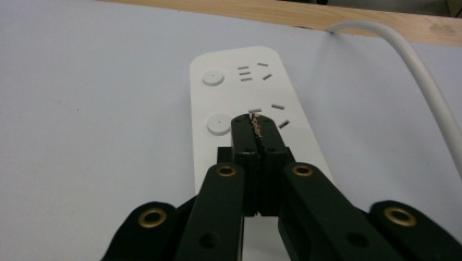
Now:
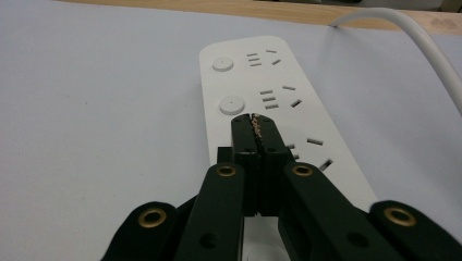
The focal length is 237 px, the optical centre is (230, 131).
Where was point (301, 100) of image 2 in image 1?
[289, 121]
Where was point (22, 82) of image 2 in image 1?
[14, 85]
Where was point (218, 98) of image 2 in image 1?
[206, 116]
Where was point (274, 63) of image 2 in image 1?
[264, 78]
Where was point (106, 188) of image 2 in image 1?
[95, 203]
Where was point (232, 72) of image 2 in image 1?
[222, 87]
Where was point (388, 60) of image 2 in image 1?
[382, 71]
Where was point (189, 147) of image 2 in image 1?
[178, 161]
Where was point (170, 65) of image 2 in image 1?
[163, 71]
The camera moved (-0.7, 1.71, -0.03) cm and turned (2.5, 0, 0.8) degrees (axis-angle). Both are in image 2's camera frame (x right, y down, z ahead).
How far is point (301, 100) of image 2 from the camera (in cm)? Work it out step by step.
Match in image 1: (289, 121)
Lens distortion: small
Without the rotation = (289, 121) rotated by (-2.5, 0, -0.8) degrees = (289, 131)
Disparity in y = 131 - 100 = 31 px
Pixels from centre = 131 - 131 = 0 px
Depth = (focal length * move down - pixels from centre * move ahead) / disparity = (237 * 1.71 - 0 * (-0.03)) / 31 = (405.27 - 0) / 31 = 405.27 / 31 = 13.1 cm
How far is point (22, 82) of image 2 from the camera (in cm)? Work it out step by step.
Match in image 1: (14, 85)
Lens distortion: small
Without the rotation = (14, 85) rotated by (-2.5, 0, -0.8) degrees = (15, 99)
Disparity in y = 99 - 82 = 17 px
Pixels from centre = 99 - 131 = -32 px
Depth = (focal length * move down - pixels from centre * move ahead) / disparity = (237 * 1.71 - (-32) * (-0.03)) / 17 = (405.27 - 0.96) / 17 = 404.31 / 17 = 23.8 cm
